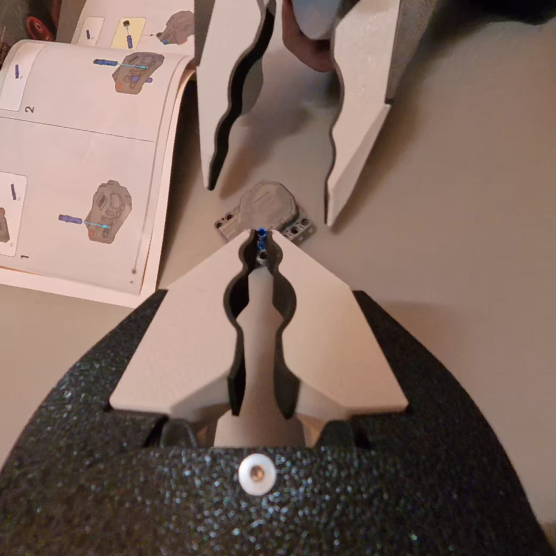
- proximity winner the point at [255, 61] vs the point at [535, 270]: The point at [255, 61]
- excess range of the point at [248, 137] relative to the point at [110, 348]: 14 cm
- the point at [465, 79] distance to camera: 22 cm
